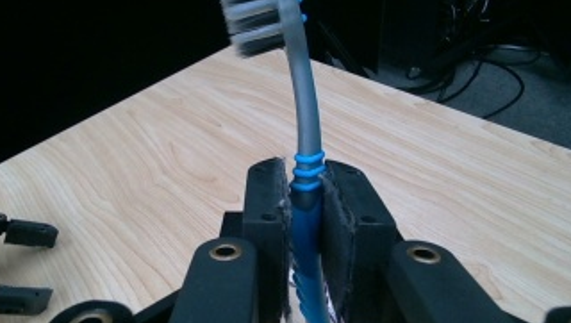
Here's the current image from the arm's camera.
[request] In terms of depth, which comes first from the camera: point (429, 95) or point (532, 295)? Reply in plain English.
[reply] From the camera's viewpoint, the closer of point (429, 95) and point (532, 295) is point (532, 295).
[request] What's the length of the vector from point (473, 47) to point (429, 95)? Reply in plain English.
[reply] The estimated distance from point (429, 95) to point (473, 47) is 315 mm.
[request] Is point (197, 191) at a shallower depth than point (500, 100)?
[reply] Yes
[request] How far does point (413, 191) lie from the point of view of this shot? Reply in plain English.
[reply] The camera sees point (413, 191) at a depth of 340 mm.
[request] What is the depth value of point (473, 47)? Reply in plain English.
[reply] Point (473, 47) is at a depth of 1684 mm.
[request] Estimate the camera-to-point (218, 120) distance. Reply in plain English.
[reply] The distance from the camera to point (218, 120) is 470 mm.
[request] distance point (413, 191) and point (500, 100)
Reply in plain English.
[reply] Going straight from point (413, 191) to point (500, 100) covers 1401 mm.
